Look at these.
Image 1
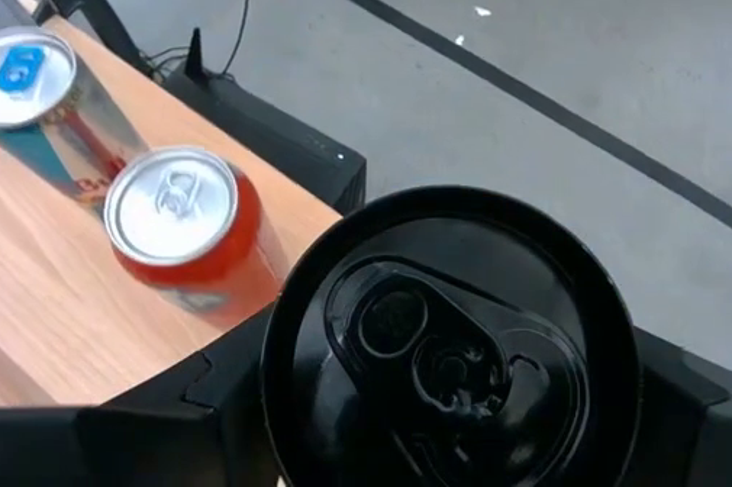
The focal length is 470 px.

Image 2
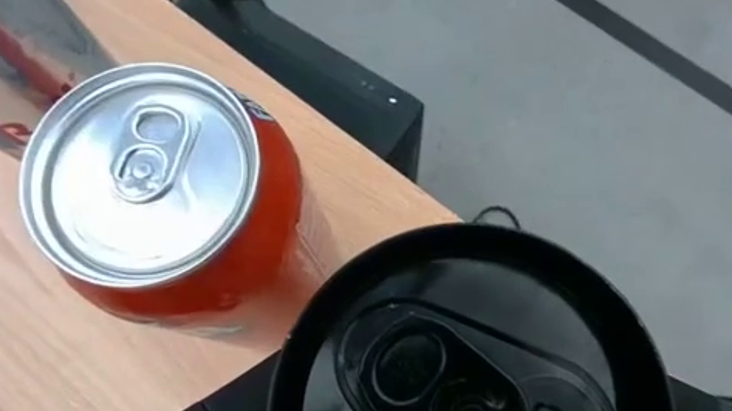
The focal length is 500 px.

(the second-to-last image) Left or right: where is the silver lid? left
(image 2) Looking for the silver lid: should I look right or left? left
